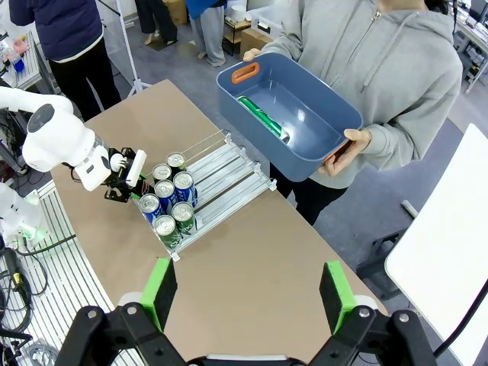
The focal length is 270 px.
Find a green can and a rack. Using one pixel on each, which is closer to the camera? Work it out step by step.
Green can: at (181, 213), depth: about 64.4 cm
Rack: at (229, 179), depth: about 85.2 cm
Comparison: 64.4 < 85.2
Answer: green can
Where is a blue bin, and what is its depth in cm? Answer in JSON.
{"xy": [295, 98], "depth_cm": 69.4}
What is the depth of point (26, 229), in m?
0.785
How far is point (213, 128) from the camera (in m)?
0.952
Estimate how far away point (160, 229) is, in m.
0.620
